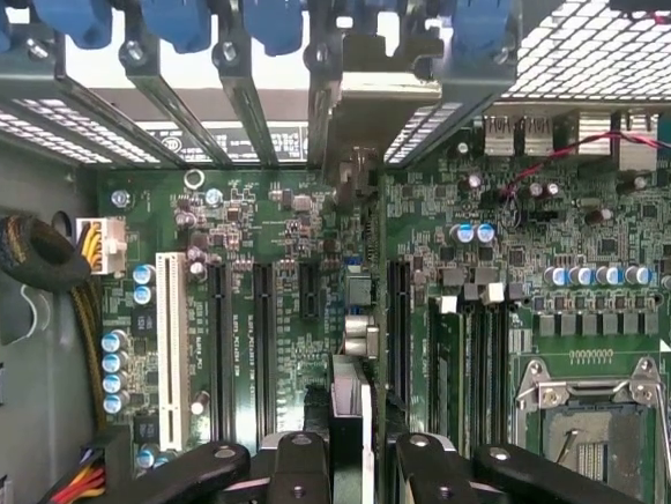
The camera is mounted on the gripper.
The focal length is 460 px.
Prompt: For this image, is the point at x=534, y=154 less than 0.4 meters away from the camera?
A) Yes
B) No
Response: A) Yes

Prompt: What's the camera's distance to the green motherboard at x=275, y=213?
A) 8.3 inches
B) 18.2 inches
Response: A) 8.3 inches

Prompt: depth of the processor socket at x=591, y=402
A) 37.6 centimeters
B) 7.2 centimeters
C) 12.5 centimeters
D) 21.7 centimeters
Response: D) 21.7 centimeters

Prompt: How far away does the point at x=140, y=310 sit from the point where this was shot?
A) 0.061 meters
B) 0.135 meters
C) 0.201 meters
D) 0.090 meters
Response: C) 0.201 meters

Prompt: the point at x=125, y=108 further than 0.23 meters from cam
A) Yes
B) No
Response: B) No

